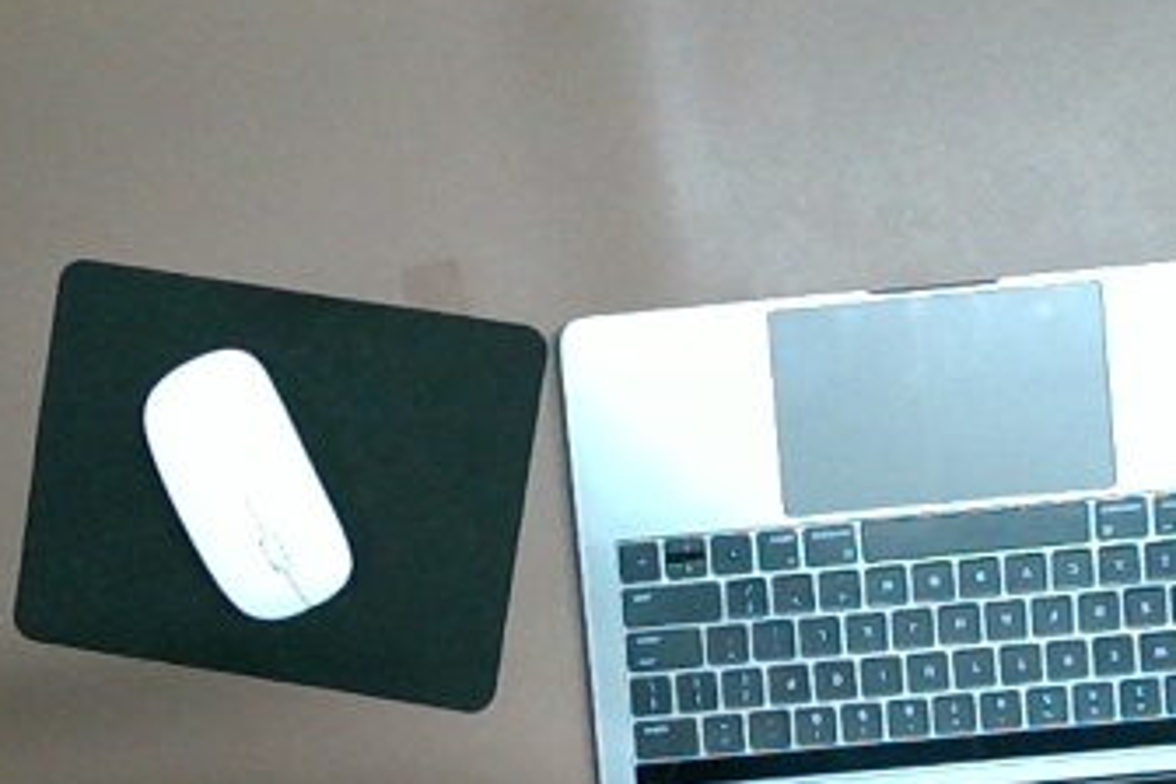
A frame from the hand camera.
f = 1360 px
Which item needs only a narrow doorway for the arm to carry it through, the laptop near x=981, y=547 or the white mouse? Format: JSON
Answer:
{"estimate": "the white mouse"}
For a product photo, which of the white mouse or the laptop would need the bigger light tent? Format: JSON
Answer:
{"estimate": "the laptop"}
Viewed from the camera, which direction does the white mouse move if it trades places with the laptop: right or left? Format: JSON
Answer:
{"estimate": "right"}
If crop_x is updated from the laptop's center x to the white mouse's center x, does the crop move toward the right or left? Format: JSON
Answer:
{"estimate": "left"}
